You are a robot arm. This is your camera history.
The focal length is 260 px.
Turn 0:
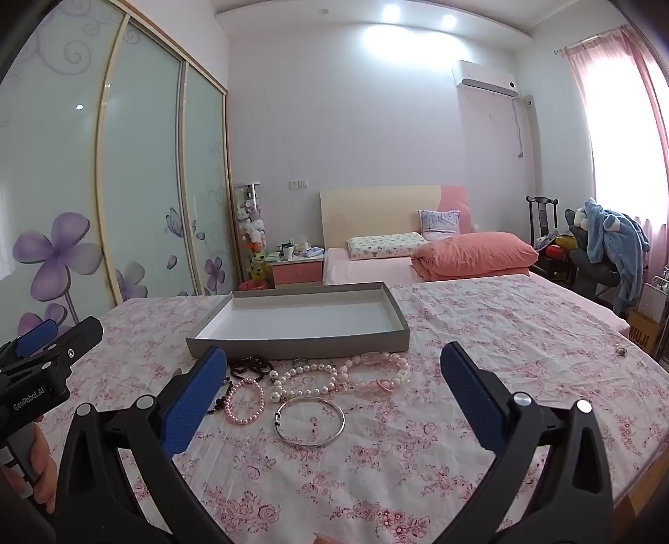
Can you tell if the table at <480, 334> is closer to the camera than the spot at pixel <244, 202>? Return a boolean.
true
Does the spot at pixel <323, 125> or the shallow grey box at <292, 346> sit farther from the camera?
the spot at pixel <323, 125>
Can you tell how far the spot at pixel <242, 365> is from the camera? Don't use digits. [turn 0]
thirty-three centimetres
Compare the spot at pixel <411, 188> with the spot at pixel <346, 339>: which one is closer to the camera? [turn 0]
the spot at pixel <346, 339>
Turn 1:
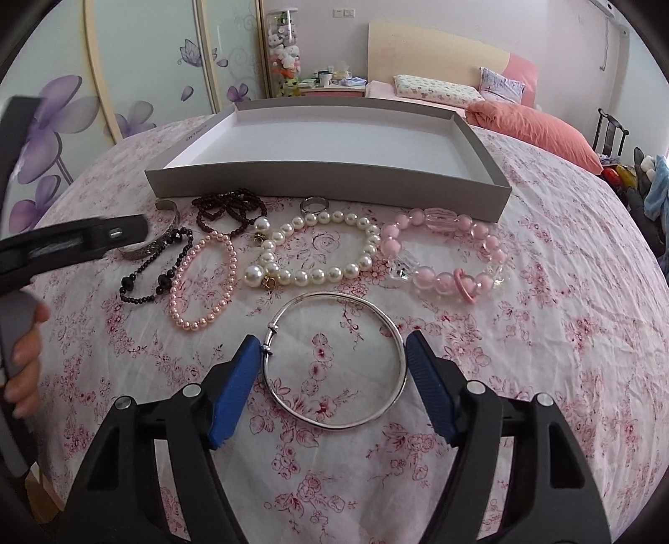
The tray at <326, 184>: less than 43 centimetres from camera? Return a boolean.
true
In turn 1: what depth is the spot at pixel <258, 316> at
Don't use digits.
fourteen centimetres
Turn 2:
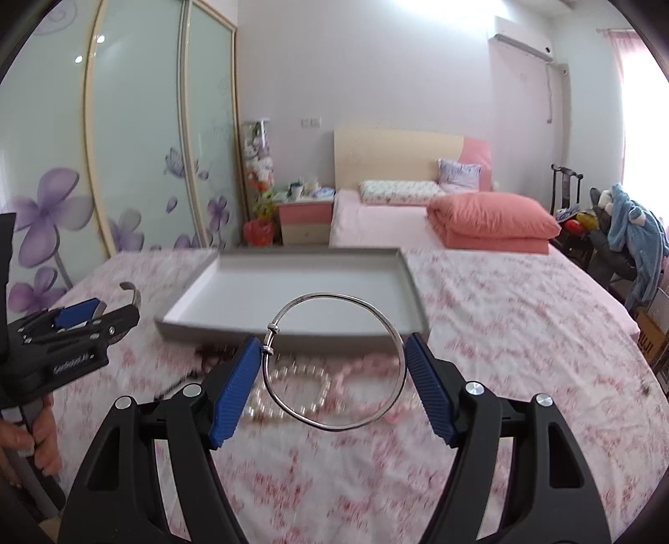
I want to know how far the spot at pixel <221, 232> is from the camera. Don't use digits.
one hundred ninety-three centimetres
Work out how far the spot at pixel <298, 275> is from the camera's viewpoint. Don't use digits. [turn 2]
forty-two centimetres
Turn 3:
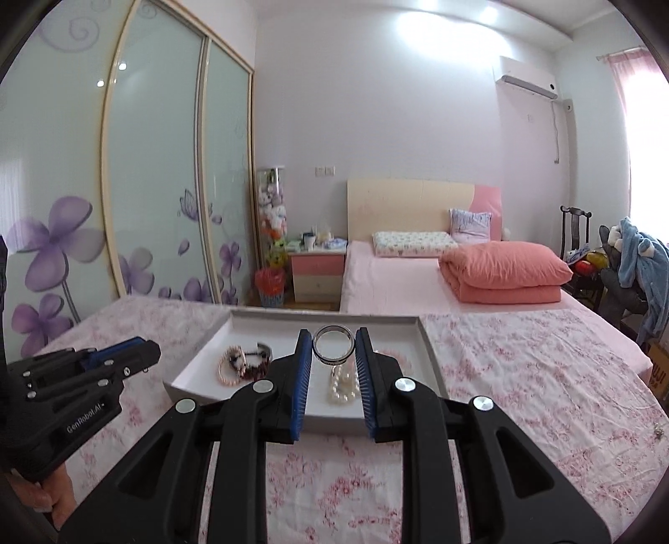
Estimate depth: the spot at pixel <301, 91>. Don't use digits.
two hundred centimetres
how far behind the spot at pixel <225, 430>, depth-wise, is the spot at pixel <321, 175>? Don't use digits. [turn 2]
two hundred twenty centimetres
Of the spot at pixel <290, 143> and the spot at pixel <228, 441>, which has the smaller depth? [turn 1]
the spot at pixel <228, 441>
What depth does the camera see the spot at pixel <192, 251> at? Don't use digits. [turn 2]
fifty-three centimetres
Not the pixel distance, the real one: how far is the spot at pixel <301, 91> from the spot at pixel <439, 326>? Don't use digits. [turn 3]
two hundred forty-four centimetres
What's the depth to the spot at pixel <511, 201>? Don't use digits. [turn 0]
two hundred forty-one centimetres
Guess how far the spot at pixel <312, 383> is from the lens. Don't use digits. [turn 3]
thirty-one centimetres
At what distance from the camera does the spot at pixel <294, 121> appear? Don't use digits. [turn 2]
two hundred four centimetres
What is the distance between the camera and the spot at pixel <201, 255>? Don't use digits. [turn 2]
fifty-one centimetres
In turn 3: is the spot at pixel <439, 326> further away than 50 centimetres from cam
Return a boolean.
false
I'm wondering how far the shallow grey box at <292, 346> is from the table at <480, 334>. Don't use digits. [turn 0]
twenty-eight centimetres
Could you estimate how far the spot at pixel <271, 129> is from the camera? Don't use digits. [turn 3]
two hundred fourteen centimetres
